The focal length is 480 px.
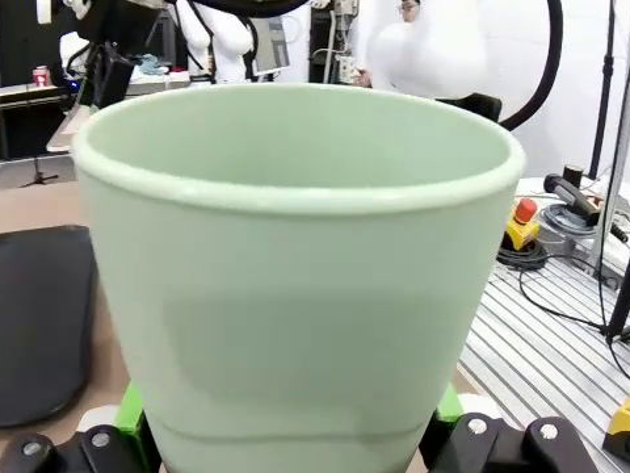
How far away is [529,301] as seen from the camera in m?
0.728

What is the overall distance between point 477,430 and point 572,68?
9.914ft

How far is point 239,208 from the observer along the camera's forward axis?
0.178ft

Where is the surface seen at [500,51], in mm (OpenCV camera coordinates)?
(1332, -1295, 3031)

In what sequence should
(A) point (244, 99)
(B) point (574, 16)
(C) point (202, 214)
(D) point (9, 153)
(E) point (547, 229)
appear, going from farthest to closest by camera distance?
(D) point (9, 153), (B) point (574, 16), (E) point (547, 229), (A) point (244, 99), (C) point (202, 214)

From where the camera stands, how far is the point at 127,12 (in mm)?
462

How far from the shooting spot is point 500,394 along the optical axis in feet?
1.732

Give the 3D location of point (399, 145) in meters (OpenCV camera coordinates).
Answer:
(0.021, -0.023, 0.117)

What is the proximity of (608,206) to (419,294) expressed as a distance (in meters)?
0.868

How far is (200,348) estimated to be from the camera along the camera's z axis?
6.7 cm

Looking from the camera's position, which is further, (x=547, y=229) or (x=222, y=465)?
(x=547, y=229)

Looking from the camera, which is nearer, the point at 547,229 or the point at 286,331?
the point at 286,331

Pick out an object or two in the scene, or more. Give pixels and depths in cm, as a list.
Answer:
- tumbler [297, 285]: 6.0 cm

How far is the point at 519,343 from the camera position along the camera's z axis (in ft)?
2.039

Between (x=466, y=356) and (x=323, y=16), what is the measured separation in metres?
3.921

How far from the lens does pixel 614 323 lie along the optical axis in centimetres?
54.2

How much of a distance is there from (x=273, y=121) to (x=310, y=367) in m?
0.074

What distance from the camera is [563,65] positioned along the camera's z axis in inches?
99.99
